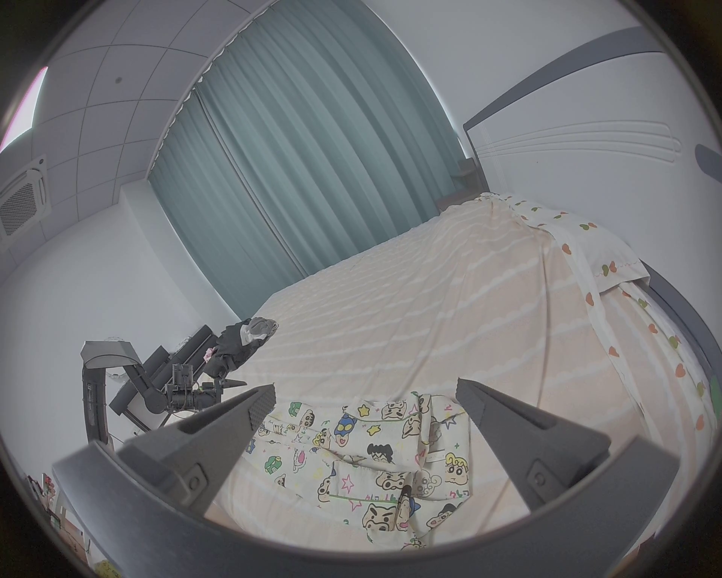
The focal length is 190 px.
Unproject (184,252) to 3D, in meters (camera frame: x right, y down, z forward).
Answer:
(-2.567, -0.537, 2.220)

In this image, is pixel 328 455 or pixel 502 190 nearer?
pixel 328 455

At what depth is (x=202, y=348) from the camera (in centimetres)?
207.1

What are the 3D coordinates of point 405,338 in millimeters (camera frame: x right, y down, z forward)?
(107, 116, 446)

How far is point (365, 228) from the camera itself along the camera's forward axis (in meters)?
1.628

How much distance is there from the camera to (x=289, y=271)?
80.04 inches

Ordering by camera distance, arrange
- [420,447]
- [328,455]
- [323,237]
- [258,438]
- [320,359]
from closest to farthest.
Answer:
[420,447] < [328,455] < [258,438] < [320,359] < [323,237]

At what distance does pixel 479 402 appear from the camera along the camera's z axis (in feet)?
0.233

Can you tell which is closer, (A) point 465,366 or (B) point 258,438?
(A) point 465,366

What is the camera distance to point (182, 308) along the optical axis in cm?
208.8

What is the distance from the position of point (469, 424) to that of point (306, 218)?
179.9 centimetres

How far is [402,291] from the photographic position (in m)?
0.641

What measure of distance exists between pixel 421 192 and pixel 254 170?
1504 mm

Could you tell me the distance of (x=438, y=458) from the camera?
0.698 feet

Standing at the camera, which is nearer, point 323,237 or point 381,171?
point 381,171

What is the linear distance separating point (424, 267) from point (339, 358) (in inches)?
16.23

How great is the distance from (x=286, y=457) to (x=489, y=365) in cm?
43.0

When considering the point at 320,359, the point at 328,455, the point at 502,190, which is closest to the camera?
the point at 328,455

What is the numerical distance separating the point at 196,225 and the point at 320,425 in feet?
9.250

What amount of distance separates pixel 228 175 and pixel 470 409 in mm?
2347

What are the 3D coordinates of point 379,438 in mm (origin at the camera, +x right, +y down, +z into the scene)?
(30, 227, 253)

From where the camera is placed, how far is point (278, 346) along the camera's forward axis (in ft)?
2.639

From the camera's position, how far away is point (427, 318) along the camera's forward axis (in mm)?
449
